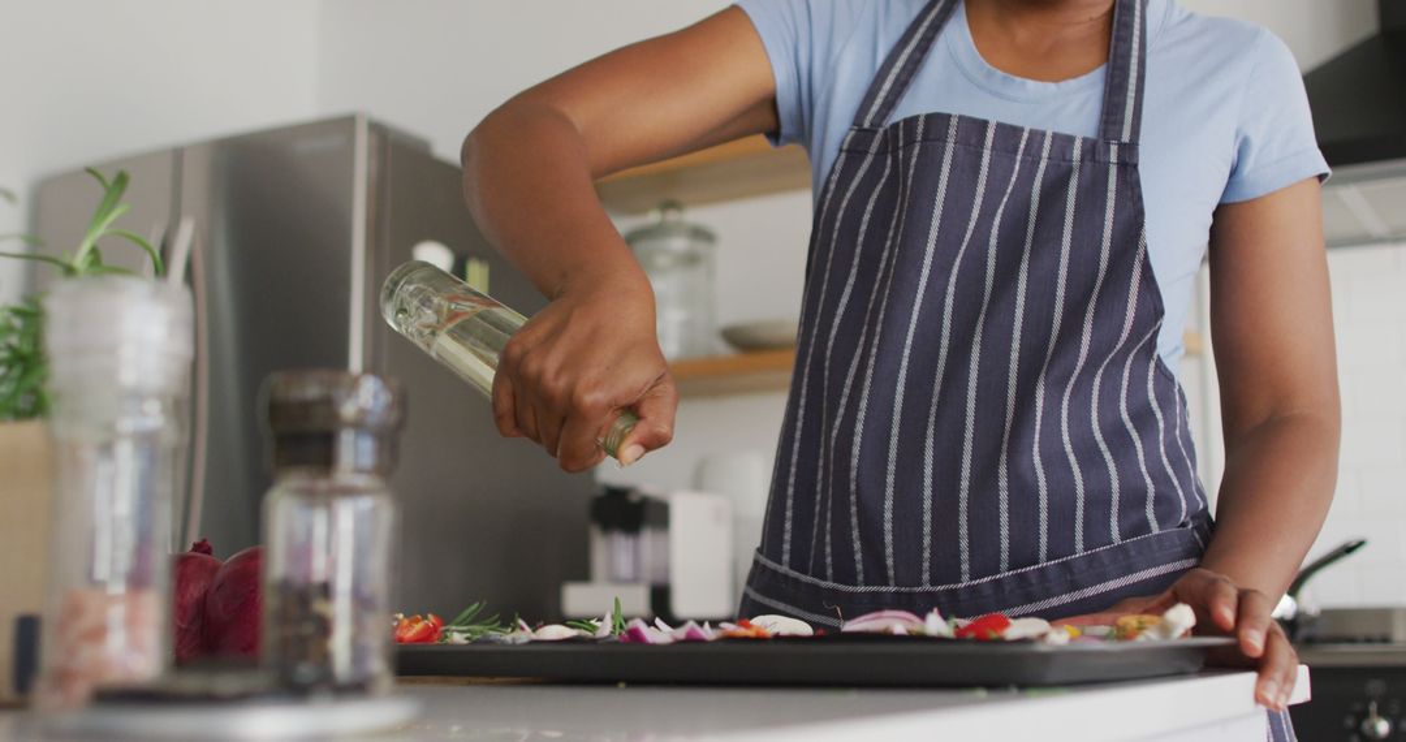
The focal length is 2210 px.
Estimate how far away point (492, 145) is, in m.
1.567
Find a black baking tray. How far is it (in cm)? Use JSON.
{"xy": [813, 664], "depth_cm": 110.4}
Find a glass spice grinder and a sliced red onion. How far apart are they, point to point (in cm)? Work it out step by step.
Glass spice grinder: pixel (331, 530), depth ≈ 90.2 cm
Sliced red onion: pixel (884, 622), depth ≈ 128.0 cm
Offset in the image plane ≈ 27.0 cm
Depth offset = 128.0 − 90.2 = 37.8 cm
Total distance = √(offset in the image plane² + depth offset²) = √(27.0² + 37.8²) = 46.5 cm
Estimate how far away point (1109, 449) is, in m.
1.658
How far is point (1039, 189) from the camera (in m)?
1.740
